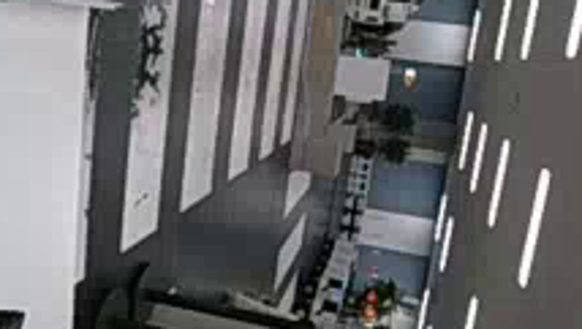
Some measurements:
**Point (243, 262) and point (534, 1): how much farther off is the second one (m)? Round it.**
2.9m behind.

**Point (284, 256) and point (349, 216): how much farther off is the second one (m)? Round it.**
7.4m behind.

**Point (142, 58) and point (327, 281): how much farther off is the second one (m)? Round it.**
8.3m behind.

**Distance of point (444, 28) from the lens (m)? Round it.**
Roughly 14.1m from the viewpoint.

